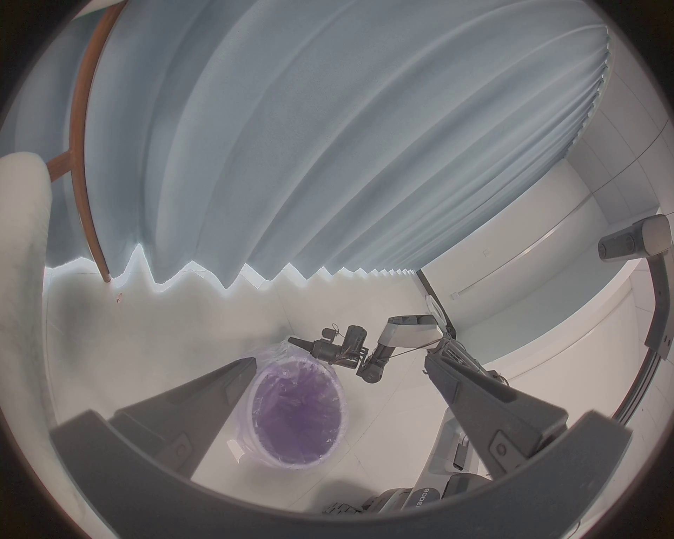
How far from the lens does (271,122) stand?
0.250 meters

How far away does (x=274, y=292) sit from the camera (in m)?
0.714

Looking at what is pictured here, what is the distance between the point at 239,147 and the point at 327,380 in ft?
1.714

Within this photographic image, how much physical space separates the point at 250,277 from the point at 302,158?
512 mm

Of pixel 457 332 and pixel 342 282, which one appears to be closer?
pixel 342 282

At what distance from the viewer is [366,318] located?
103.1cm

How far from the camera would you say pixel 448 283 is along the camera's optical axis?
2.180m

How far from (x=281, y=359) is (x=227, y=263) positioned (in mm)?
294

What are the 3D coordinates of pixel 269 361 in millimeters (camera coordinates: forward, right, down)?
(317, -131, 179)

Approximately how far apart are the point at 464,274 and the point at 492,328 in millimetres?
750

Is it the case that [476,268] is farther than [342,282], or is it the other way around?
[476,268]

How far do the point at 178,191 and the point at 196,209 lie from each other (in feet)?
0.317

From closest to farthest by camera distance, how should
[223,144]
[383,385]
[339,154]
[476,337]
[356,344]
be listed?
[223,144] < [339,154] < [356,344] < [383,385] < [476,337]

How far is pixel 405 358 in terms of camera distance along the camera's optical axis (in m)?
1.097

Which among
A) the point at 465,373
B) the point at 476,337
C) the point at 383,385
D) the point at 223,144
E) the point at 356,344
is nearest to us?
the point at 465,373

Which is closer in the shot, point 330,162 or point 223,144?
point 223,144

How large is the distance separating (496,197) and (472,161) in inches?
35.94

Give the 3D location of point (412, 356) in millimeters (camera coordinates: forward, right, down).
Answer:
(1166, 533, 621)

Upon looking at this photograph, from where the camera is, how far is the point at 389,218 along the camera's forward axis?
2.445 ft

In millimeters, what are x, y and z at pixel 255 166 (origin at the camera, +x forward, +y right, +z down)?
(298, -154, -194)

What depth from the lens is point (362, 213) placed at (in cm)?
60.7

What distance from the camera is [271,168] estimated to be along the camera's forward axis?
0.299 metres

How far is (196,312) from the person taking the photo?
0.461 meters
